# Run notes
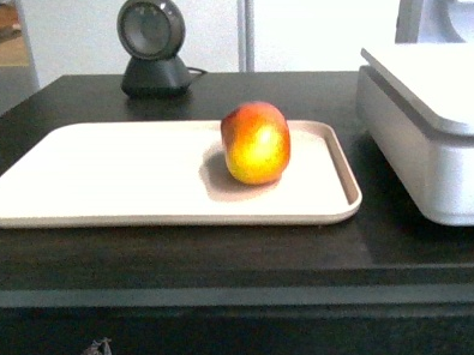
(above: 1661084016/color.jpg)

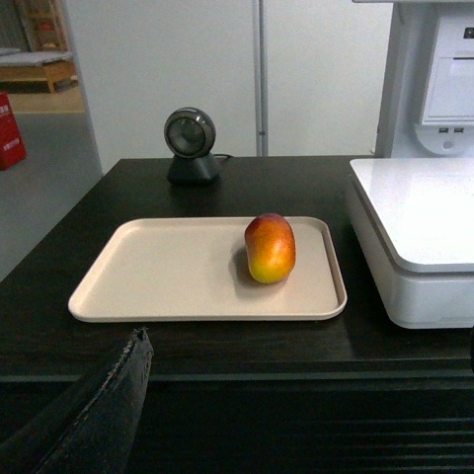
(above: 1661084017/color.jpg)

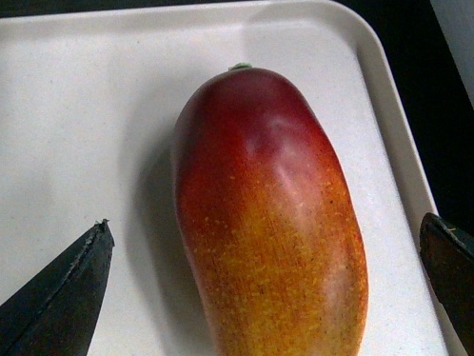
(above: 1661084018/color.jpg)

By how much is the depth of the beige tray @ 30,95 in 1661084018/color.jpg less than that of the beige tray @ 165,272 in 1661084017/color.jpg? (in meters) 0.319
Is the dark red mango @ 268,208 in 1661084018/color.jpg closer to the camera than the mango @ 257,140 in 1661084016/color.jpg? yes
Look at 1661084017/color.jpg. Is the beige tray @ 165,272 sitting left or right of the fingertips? left
